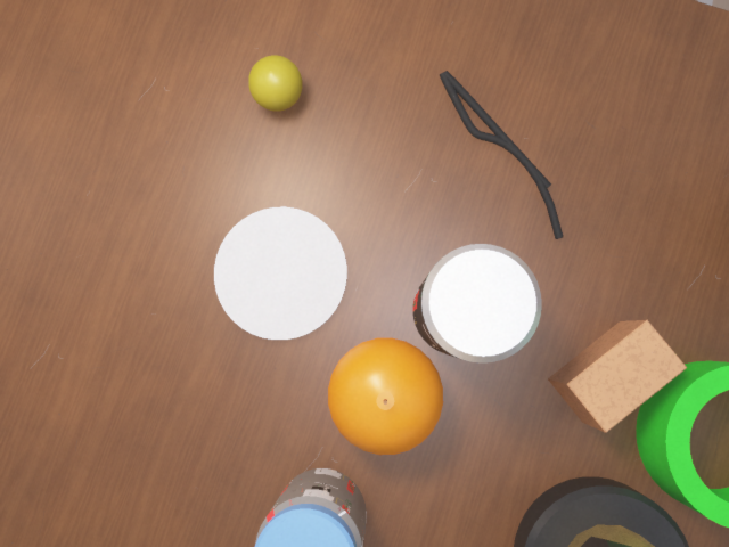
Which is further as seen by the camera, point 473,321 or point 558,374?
point 558,374

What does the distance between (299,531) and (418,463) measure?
0.417ft

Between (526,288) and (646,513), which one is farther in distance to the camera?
(646,513)

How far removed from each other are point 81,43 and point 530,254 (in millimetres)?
388

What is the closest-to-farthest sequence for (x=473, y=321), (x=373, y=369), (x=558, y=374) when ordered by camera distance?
(x=473, y=321)
(x=373, y=369)
(x=558, y=374)

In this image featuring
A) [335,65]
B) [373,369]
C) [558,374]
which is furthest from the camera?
[335,65]

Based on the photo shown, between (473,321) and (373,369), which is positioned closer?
(473,321)

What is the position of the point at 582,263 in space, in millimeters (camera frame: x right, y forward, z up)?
(162, 458, 7)

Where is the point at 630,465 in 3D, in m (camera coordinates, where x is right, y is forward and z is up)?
(0.191, 0.443, -0.138)

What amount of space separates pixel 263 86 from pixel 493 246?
21.2 cm

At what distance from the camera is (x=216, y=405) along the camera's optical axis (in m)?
0.457

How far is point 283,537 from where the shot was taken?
347 millimetres

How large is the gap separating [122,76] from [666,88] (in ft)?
1.383

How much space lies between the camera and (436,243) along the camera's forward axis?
463 mm

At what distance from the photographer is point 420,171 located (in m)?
0.469

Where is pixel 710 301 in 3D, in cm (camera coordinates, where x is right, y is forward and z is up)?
(25.4, 45.2, -2.0)

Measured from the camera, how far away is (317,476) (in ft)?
1.368

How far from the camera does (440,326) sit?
336 mm

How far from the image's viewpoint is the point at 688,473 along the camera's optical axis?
39.5 centimetres

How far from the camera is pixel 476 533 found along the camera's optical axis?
44.2 cm

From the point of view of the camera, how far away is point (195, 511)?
450mm

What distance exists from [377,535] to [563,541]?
5.04 inches

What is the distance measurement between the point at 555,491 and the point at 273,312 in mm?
236
